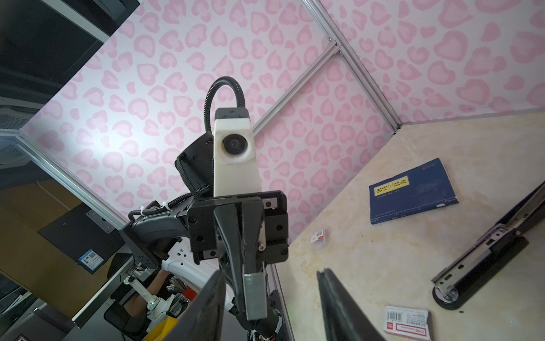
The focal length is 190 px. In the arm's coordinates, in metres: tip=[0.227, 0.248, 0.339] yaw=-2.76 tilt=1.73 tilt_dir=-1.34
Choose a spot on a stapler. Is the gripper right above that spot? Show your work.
Stapler: at (486, 259)
Spot straight below the gripper: below the image
Error right in the image ≈ 0.159 m
Error up in the image ≈ 0.169 m
Image right, in the arm's axes = (cos(yaw), sin(yaw)) = (cos(-2.76), sin(-2.76)) = (-0.928, -0.372)
Image up, in the arm's axes = (-sin(yaw), cos(yaw)) = (0.372, -0.928)
Move = error right × image right + error up × image up = 0.159 × (-0.928, -0.372) + 0.169 × (0.372, -0.928) = (-0.085, -0.216) m
Target = tip + move = (0.227, 0.248) + (-0.085, -0.216) = (0.142, 0.032) m
Distance to move = √((-0.085)² + (-0.216)²) = 0.232 m
Lined up (within 0.02 m)? 0.232 ≥ 0.02, so no
